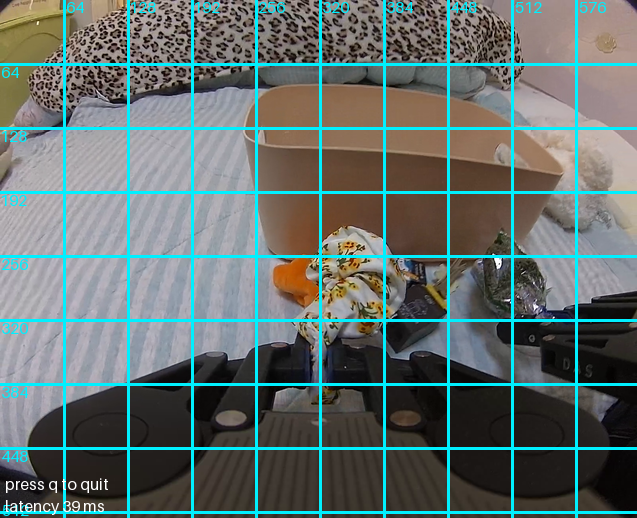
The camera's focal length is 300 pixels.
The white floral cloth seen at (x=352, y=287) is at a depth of 12.3 centimetres.
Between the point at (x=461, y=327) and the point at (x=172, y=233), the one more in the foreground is the point at (x=461, y=327).
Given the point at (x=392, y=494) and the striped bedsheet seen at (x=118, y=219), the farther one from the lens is the striped bedsheet seen at (x=118, y=219).
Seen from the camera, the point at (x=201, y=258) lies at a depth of 25.4 centimetres.
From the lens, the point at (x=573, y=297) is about 24.4 centimetres away.
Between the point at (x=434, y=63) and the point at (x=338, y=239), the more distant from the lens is the point at (x=434, y=63).
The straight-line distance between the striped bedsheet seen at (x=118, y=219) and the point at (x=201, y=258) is 13.6 centimetres.
